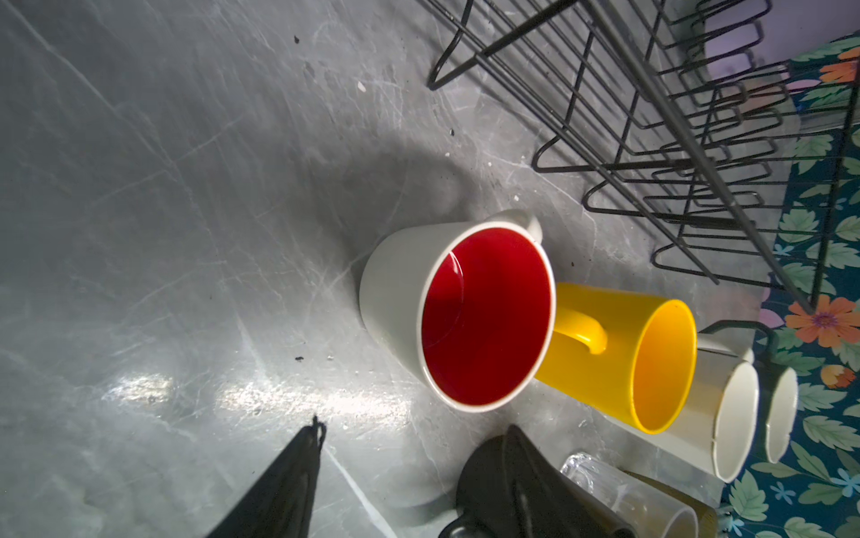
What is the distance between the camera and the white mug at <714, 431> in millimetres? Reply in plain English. From the viewpoint of this photo, the white mug at <714, 431> is 201 mm away.
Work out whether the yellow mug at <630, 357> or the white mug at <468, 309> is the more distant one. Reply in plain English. Of the two, the yellow mug at <630, 357> and the white mug at <468, 309>, the farther is the white mug.
